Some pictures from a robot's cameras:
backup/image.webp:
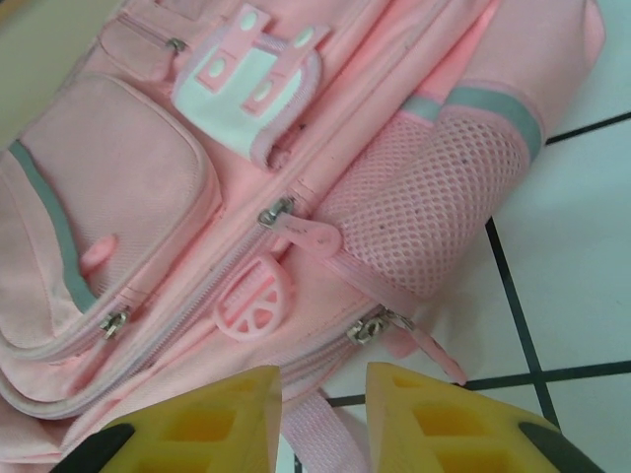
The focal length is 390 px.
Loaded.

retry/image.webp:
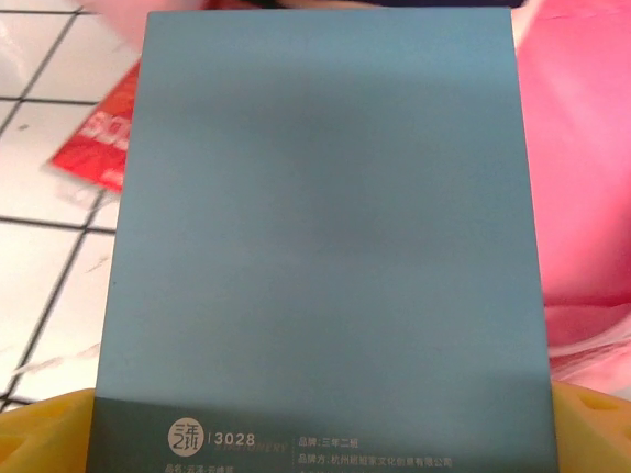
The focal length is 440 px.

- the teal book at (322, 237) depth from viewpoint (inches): 3.7
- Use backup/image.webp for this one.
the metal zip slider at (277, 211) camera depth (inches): 6.7
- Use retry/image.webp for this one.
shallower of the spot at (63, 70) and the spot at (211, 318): spot at (211, 318)
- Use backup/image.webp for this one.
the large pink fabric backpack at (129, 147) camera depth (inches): 9.5
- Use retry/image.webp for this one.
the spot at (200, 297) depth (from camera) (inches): 3.6
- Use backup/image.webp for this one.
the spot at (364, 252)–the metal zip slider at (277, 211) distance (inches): 1.8
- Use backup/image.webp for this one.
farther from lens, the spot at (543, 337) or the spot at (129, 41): spot at (129, 41)
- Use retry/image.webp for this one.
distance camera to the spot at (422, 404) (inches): 3.3
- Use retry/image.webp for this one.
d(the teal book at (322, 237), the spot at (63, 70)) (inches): 13.2
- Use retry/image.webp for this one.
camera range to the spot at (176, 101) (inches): 4.1
